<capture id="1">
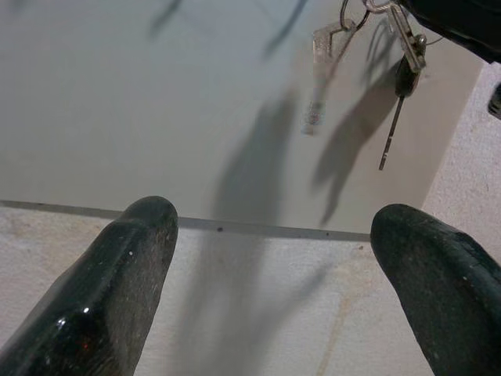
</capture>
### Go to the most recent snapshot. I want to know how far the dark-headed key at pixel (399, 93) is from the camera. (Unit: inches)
7.6 inches

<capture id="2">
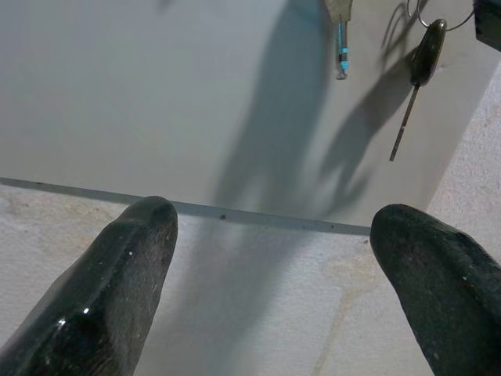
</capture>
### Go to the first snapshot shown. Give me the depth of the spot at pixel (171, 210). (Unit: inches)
3.8 inches

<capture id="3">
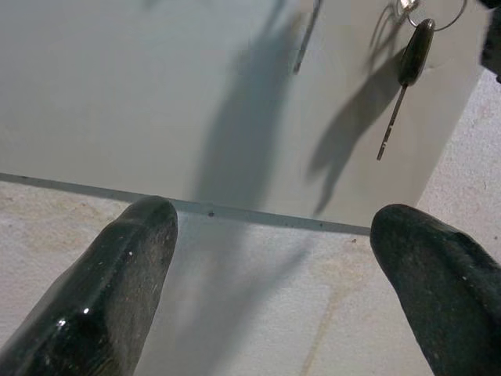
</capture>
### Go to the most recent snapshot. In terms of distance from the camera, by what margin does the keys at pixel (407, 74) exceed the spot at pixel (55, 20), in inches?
1.0 inches

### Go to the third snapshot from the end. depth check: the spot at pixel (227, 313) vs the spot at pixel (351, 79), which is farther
The spot at pixel (227, 313)

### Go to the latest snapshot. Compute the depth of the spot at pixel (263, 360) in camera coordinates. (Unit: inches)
11.4 inches

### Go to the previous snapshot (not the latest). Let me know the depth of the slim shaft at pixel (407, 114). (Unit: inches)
7.9 inches

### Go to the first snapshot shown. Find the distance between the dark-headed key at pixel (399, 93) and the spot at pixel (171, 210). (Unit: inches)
6.4 inches

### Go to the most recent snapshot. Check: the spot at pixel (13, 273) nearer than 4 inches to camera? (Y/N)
N

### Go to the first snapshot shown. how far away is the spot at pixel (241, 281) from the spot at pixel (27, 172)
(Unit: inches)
6.4 inches

